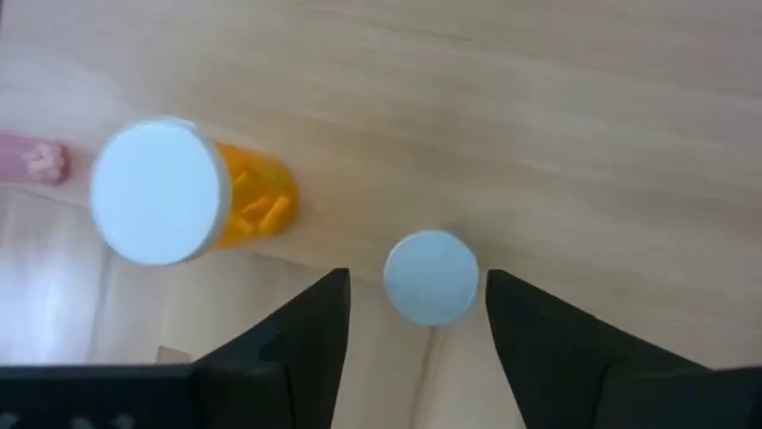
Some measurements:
### If a cursor that belongs on the white cap at 162,190 sat on the small white-capped greenish bottle at 431,277 instead, which way would it be off, right or left?
(A) right
(B) left
(A) right

### To retreat from the white cap at 162,190, should a gripper at the image's centre head left or right in the picture?
(A) left
(B) right
(B) right

